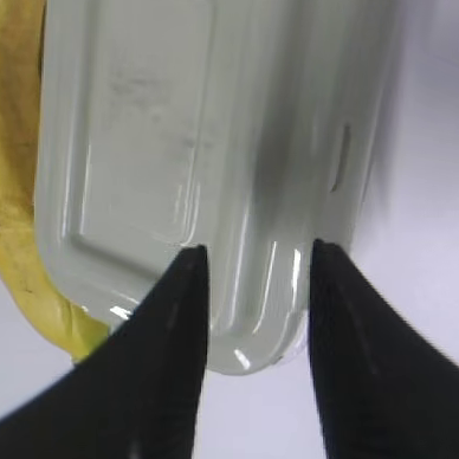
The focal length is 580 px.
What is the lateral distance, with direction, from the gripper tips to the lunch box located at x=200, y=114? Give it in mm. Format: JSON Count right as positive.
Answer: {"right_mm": -14}
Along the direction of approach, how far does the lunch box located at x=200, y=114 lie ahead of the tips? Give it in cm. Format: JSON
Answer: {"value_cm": 4.8}
